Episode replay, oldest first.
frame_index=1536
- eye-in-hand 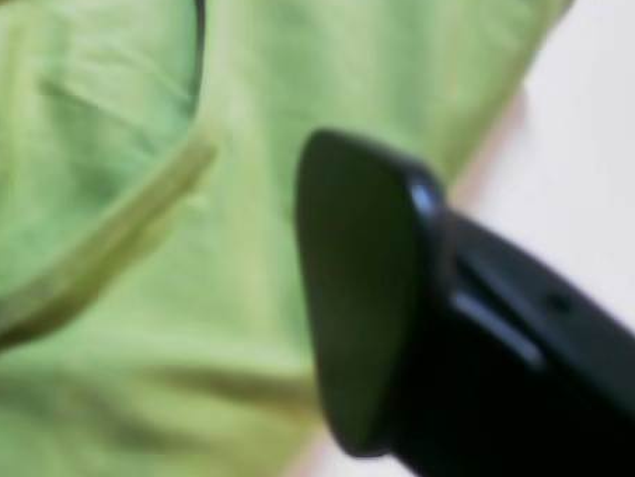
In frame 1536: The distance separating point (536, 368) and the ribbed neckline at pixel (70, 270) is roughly 13.4 centimetres.
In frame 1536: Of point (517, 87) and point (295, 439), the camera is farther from point (517, 87).
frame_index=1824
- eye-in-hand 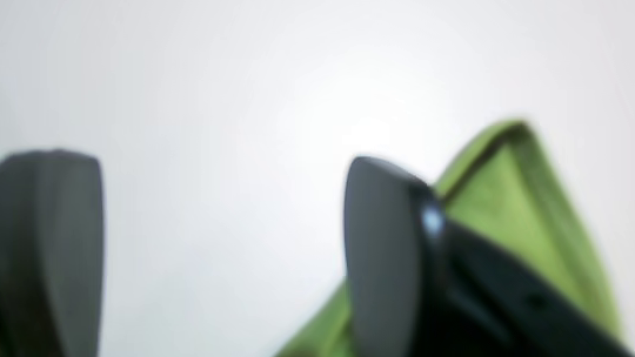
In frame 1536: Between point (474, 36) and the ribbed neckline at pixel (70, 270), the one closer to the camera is the ribbed neckline at pixel (70, 270).
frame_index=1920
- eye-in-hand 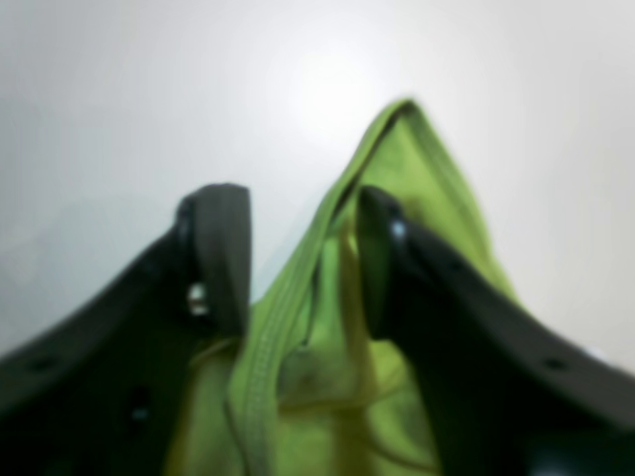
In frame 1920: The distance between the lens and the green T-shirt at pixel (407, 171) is 17.0 centimetres.
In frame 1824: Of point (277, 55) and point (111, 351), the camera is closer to point (111, 351).
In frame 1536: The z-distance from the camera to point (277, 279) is 21.0 centimetres.
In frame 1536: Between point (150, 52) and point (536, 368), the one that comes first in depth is point (536, 368).
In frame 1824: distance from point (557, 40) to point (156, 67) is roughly 14.3 centimetres
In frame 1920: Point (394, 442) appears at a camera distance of 15.7 centimetres.
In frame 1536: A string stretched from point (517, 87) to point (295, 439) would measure 13.4 centimetres.
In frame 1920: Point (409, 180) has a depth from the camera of 16.8 centimetres.
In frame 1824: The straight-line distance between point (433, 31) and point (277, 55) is 5.7 centimetres.
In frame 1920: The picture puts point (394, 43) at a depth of 18.0 centimetres.
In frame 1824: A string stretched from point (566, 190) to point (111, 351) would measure 15.6 centimetres.
